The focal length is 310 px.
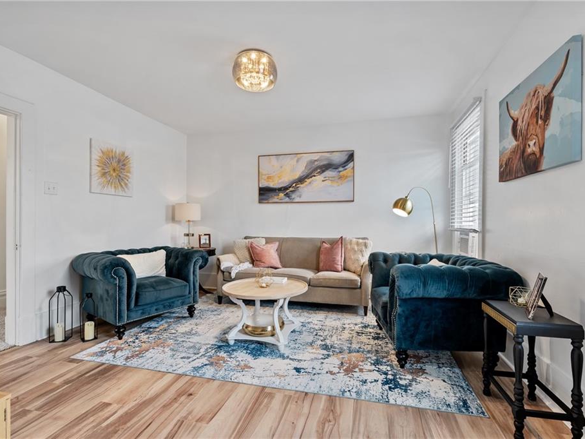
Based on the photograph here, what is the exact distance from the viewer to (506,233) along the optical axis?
2.44 m

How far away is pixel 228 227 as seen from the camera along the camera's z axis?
5.12 m

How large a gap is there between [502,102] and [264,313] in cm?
290

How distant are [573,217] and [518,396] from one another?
0.98m

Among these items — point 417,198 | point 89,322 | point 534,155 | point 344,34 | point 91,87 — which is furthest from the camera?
point 417,198

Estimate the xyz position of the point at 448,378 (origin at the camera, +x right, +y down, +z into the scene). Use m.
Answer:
(1.11, 1.13, 2.18)

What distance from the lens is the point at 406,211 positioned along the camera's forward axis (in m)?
3.83

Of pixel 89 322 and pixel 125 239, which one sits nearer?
pixel 89 322

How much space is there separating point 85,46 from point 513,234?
3.77 metres

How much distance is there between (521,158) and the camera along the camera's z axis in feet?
7.03

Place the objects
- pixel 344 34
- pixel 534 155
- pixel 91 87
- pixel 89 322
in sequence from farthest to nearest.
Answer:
pixel 91 87 → pixel 89 322 → pixel 344 34 → pixel 534 155

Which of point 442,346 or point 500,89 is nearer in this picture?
point 442,346

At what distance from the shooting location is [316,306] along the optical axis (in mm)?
4070

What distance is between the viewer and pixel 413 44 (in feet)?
8.31

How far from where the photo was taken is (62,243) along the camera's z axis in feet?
10.3

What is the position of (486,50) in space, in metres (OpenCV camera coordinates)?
(1.65, -1.44, 2.61)

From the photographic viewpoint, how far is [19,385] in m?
2.11

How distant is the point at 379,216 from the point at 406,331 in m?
2.47

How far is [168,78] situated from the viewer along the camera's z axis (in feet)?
10.4

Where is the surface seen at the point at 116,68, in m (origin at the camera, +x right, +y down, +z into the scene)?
(-1.68, -1.45, 2.97)

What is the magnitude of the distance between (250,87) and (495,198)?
2345 millimetres

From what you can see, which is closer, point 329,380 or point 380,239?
point 329,380

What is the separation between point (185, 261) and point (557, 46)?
3666 mm
